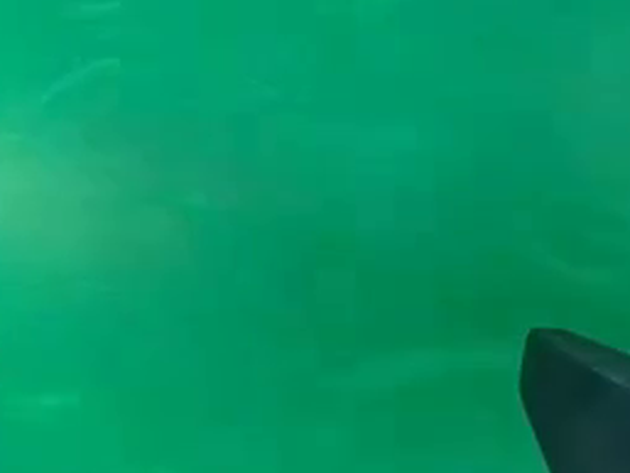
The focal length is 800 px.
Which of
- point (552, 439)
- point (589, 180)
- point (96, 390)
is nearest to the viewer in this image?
point (552, 439)

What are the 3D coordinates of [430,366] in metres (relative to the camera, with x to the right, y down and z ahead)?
(0.023, 0.027, 0.168)

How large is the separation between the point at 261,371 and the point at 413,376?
0.033 m

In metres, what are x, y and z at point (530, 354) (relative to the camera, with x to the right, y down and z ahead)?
(0.028, 0.016, 0.111)

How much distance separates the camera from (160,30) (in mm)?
179

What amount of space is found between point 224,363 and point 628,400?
4.11 inches

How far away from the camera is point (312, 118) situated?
173 mm

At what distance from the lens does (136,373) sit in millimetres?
183

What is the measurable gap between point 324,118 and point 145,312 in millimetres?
61

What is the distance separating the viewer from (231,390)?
0.178 meters

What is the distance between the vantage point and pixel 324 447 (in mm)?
174

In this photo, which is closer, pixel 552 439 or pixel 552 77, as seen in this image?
pixel 552 439

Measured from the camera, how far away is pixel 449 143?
16.6 cm

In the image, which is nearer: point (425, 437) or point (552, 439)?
point (552, 439)

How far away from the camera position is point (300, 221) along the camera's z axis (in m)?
0.174

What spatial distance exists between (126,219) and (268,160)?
0.037 m

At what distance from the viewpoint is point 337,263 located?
17.2 cm

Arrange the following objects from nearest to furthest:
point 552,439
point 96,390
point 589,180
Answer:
point 552,439
point 589,180
point 96,390

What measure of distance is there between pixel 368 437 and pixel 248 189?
0.060 metres

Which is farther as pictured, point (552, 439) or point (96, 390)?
point (96, 390)

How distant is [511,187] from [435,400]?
4.6 centimetres

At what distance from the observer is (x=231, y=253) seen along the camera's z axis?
17.8 cm

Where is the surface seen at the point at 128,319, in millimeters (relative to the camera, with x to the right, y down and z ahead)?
(-44, 20, 183)
